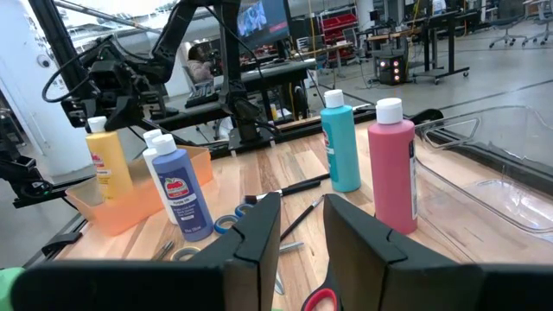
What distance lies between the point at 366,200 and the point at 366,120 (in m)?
0.402

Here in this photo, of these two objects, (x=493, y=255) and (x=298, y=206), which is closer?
(x=493, y=255)

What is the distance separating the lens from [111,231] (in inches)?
19.36

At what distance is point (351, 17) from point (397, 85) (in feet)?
4.600

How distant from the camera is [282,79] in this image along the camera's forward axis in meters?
1.275

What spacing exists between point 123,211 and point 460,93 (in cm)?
413.3

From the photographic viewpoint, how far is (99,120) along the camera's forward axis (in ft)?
1.558

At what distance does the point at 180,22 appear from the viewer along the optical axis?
61.1cm

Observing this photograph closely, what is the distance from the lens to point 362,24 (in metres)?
4.827

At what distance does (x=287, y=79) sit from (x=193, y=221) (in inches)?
39.08

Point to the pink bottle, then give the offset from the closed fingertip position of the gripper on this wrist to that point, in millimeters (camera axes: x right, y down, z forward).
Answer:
[390,168], offset (116, -6, 201)

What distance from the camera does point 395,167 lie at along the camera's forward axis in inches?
12.09

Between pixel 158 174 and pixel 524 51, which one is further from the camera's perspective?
pixel 524 51

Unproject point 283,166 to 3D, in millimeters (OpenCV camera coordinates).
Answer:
(16, 19, 617)

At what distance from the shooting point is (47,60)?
10.993 feet

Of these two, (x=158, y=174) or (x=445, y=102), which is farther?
(x=445, y=102)

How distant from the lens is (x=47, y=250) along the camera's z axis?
494 mm

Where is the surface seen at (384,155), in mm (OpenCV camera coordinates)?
(118, -3, 307)
